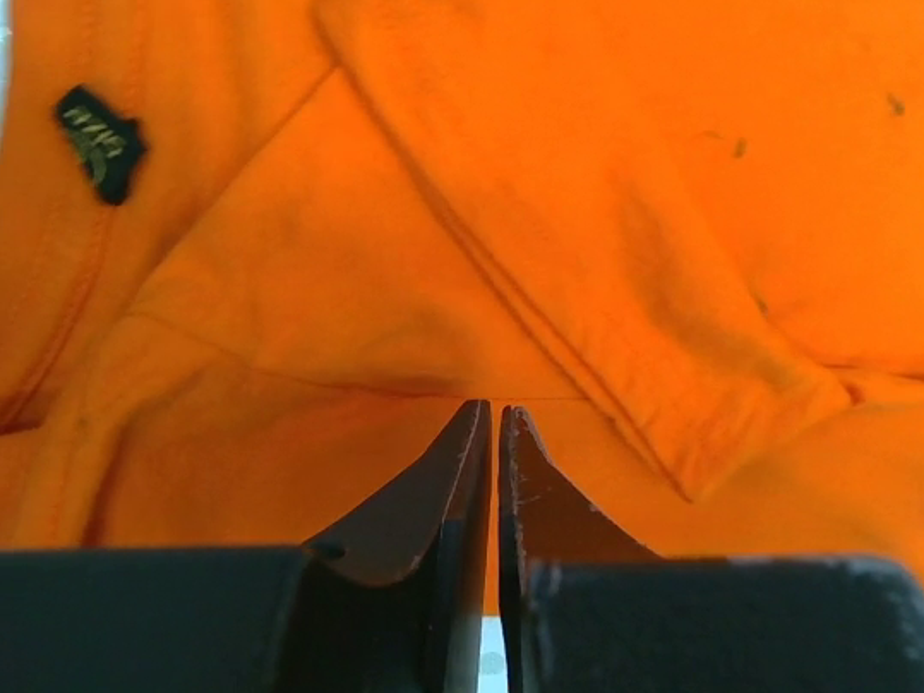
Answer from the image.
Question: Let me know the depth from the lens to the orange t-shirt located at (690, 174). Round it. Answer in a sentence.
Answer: The depth is 19 cm.

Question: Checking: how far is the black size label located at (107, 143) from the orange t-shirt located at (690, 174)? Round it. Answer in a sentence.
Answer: That's roughly 14 cm.

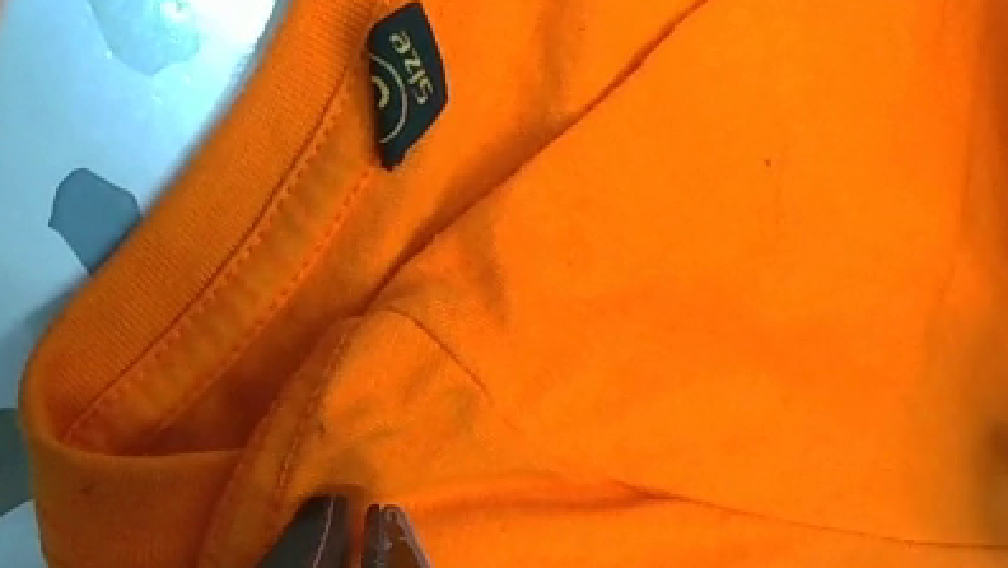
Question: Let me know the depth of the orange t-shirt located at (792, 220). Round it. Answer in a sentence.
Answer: The depth is 17 cm.

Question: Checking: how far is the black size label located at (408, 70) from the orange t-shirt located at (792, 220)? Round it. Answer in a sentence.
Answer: That's roughly 8 cm.

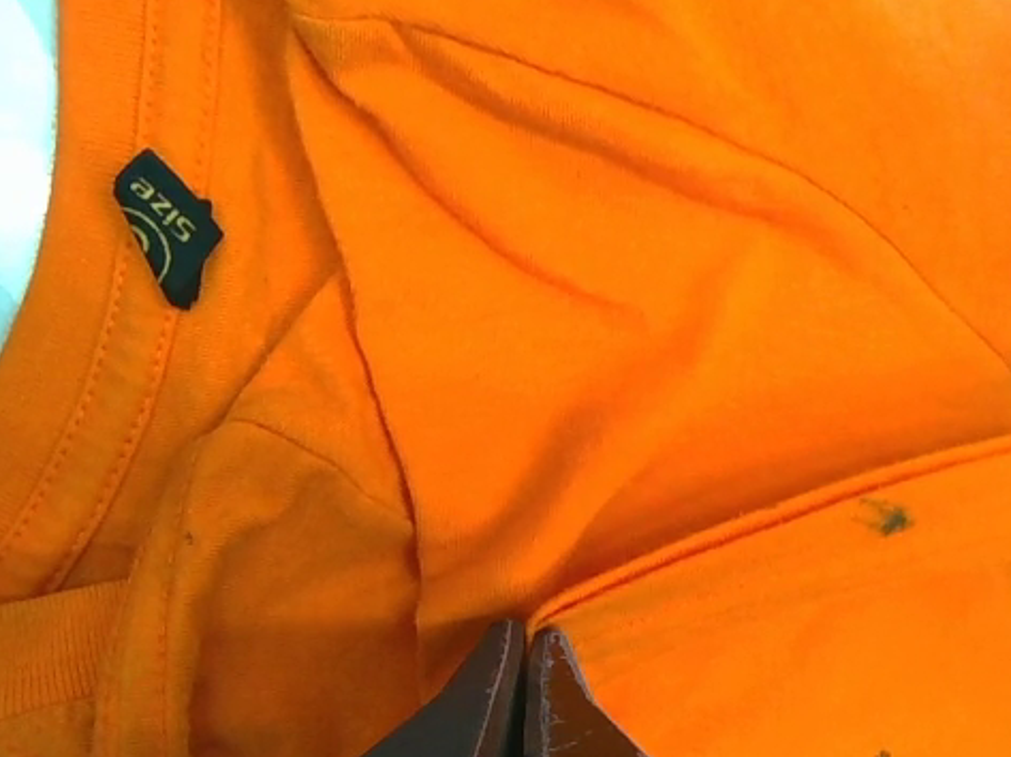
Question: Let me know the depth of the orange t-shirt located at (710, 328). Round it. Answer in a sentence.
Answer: The depth is 16 cm.

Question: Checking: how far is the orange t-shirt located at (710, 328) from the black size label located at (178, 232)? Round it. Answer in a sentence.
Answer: That's roughly 10 cm.

